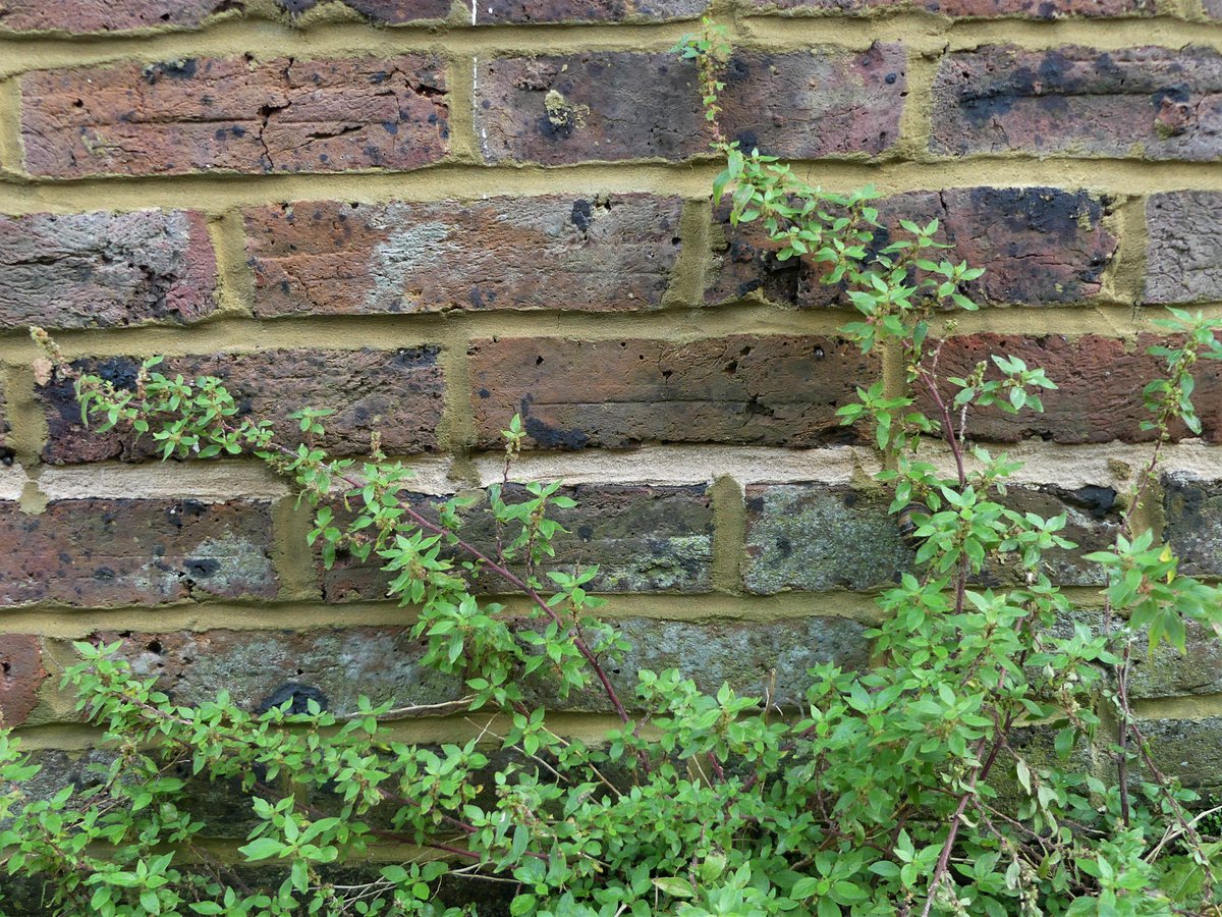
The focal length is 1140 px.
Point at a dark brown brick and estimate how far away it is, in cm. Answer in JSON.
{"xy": [465, 253], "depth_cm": 58.1}
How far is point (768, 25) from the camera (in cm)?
57.0
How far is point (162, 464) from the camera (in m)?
0.598
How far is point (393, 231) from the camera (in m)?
0.579
